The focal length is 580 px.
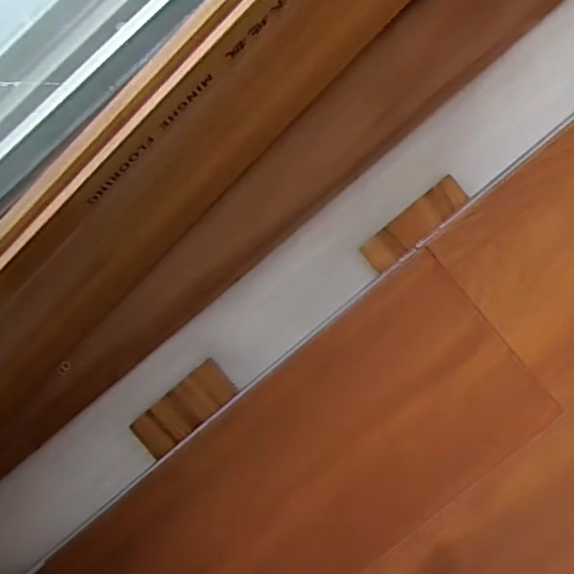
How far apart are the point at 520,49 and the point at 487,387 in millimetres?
234

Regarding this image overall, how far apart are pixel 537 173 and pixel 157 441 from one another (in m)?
0.330

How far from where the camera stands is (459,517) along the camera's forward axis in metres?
0.414

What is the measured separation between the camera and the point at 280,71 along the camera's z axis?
335 mm

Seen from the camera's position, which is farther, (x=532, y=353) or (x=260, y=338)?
(x=260, y=338)

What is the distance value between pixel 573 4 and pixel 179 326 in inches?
14.16

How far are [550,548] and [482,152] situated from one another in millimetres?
284

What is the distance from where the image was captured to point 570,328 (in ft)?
1.320

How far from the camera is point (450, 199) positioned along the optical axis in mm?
415

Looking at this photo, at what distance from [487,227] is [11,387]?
341 millimetres

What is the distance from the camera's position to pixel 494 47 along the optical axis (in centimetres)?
40.2

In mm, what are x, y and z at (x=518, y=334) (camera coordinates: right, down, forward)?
(160, 33, 404)

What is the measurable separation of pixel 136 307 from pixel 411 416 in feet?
0.694

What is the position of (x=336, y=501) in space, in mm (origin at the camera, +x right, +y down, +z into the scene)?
(36, 154, 421)

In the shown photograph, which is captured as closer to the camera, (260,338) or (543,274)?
(543,274)

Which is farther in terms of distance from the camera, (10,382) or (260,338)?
(260,338)

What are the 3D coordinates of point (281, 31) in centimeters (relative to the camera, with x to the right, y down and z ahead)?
(-0.3, -12.9, 29.5)

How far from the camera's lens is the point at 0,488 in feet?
1.502

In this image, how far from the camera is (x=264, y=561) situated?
434mm

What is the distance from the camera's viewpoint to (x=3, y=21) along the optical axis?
2.057 ft

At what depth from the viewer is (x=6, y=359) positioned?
1.185 feet
